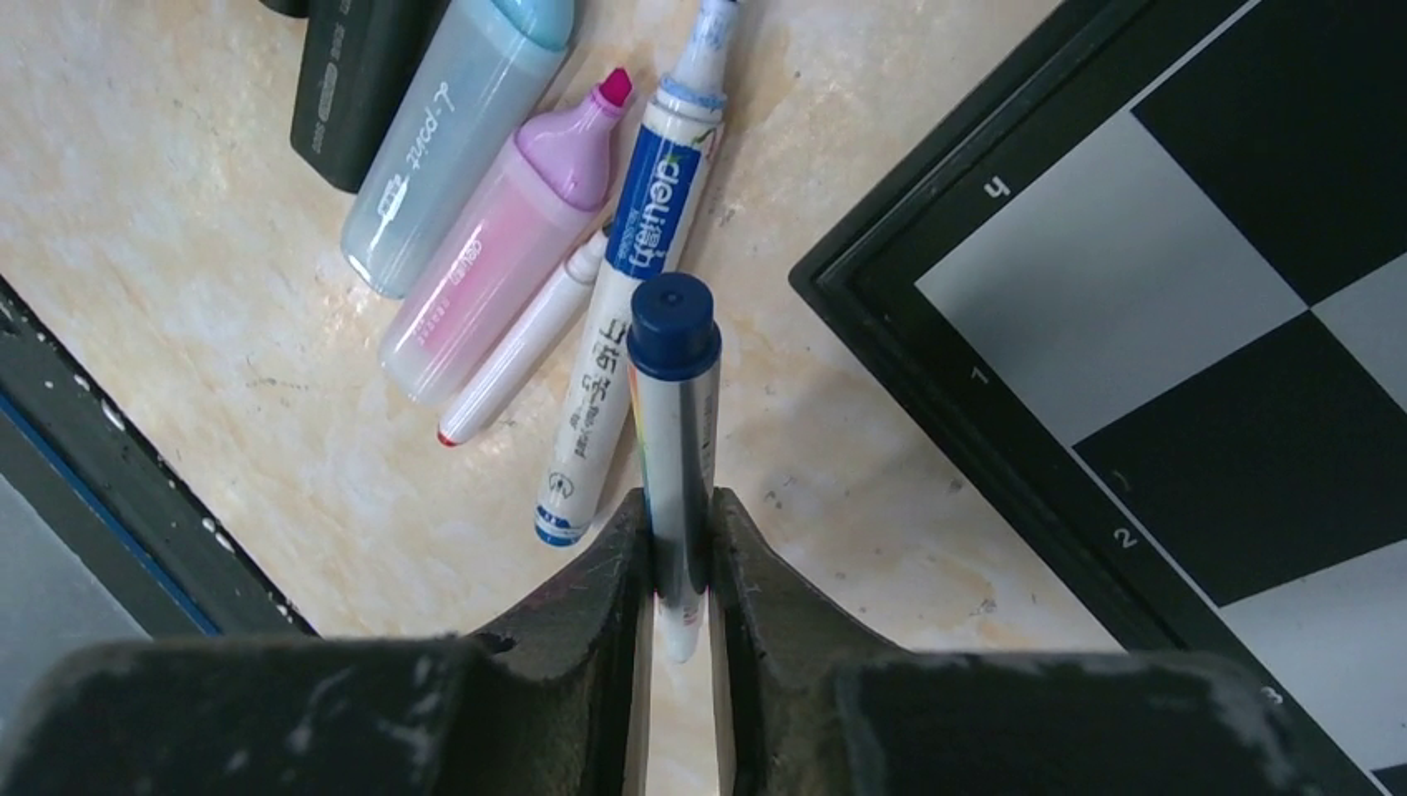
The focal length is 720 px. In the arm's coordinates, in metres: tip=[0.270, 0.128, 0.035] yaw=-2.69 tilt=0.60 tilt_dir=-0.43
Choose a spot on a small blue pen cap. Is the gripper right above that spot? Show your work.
Small blue pen cap: at (676, 340)
Going straight down, the gripper lands at: (725, 454)
Gap right in the image ≈ 0.019 m (measured parallel to the ground, though from here the point appears left of the landing spot)
Gap up in the image ≈ 0.052 m
Image right, in the arm's axes = (cos(yaw), sin(yaw)) = (cos(-2.69), sin(-2.69)) = (-0.900, -0.436)
Image up, in the arm's axes = (-sin(yaw), cos(yaw)) = (0.436, -0.900)
Move = gap right × image right + gap up × image up = 0.019 × (-0.900, -0.436) + 0.052 × (0.436, -0.900) = (0.006, -0.055) m
Target = tip + move = (0.270, 0.128) + (0.006, -0.055) = (0.276, 0.073) m
Length of the move = √(0.006² + (-0.055)²) = 0.055 m
Lined up (within 0.02 m)? 0.055 ≥ 0.02, so no
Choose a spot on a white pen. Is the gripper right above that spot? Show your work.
White pen: at (681, 128)
Going straight down, the gripper lands at: (725, 454)
Gap right in the image ≈ -0.004 m
Gap up in the image ≈ 0.072 m
Image right, in the arm's axes = (cos(yaw), sin(yaw)) = (cos(-2.69), sin(-2.69)) = (-0.900, -0.436)
Image up, in the arm's axes = (-sin(yaw), cos(yaw)) = (0.436, -0.900)
Move = gap right × image right + gap up × image up = -0.004 × (-0.900, -0.436) + 0.072 × (0.436, -0.900) = (0.035, -0.063) m
Target = tip + move = (0.270, 0.128) + (0.035, -0.063) = (0.305, 0.065) m
Length of the move = √(0.035² + (-0.063)²) = 0.072 m
Lined up (within 0.02 m)? 0.072 ≥ 0.02, so no
